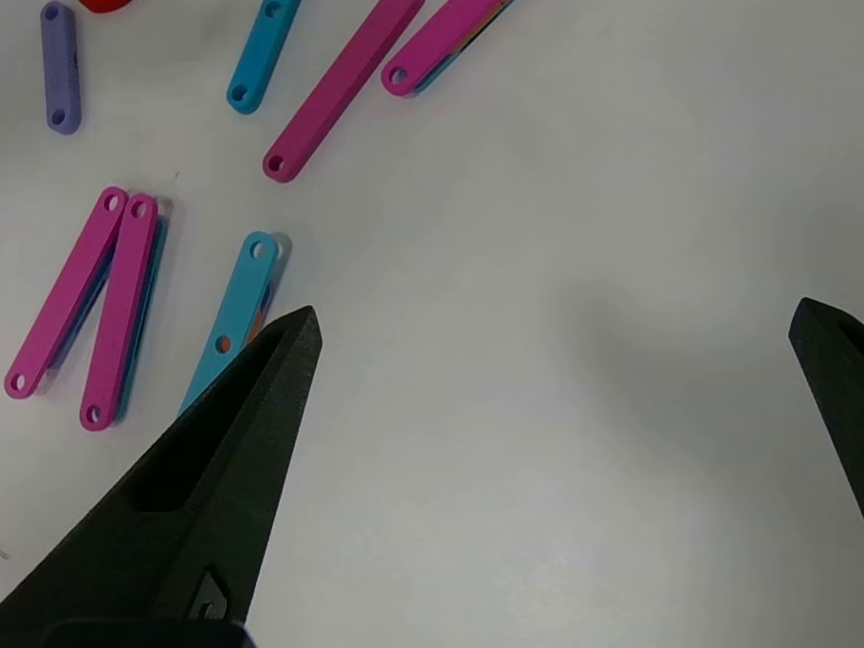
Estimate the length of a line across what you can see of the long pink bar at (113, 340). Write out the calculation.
Real size ≈ 12.8 cm
Endpoints: (94, 430), (146, 195)
Size in the image = √((146 - 94)² + (430 - 195)²) = 241 px
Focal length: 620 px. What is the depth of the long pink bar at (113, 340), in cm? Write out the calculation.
Depth = focal length · real size / size in the image = 620 · 12.8 / 241 = 32.9 cm
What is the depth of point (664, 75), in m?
0.285
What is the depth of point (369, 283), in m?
0.306
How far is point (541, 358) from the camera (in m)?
0.279
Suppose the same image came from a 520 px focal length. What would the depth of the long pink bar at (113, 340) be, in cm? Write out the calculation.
Depth = focal length · real size / size in the image = 520 · 12.8 / 241 = 27.6 cm
